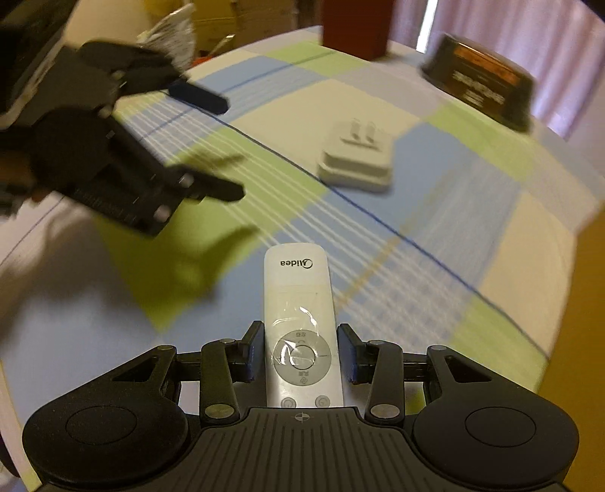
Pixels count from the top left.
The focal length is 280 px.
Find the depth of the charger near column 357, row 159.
20.2 cm
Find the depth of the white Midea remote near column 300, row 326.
14.2 cm
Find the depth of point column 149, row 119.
28.0 cm
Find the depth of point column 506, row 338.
15.9 cm
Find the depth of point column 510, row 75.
24.9 cm
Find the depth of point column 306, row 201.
21.3 cm
